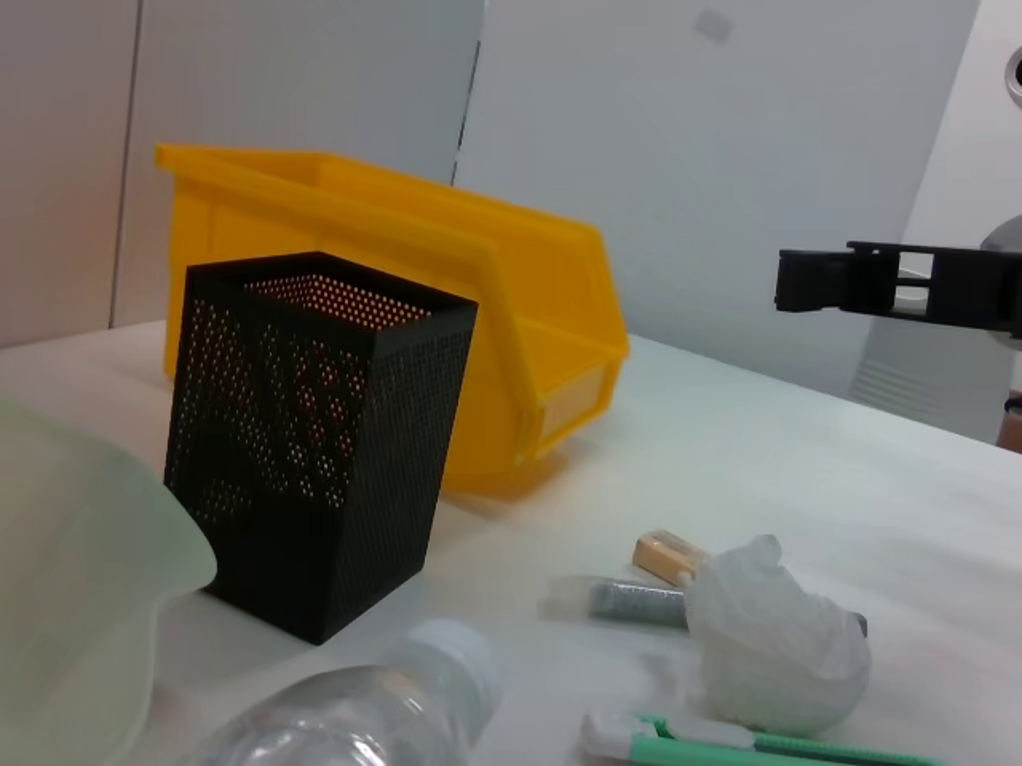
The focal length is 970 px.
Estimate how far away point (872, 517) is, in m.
0.539
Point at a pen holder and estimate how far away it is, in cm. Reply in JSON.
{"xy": [321, 438], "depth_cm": 30.2}
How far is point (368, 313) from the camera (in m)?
0.366
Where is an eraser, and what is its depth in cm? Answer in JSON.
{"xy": [671, 556], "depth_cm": 40.9}
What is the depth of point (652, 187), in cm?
87.3
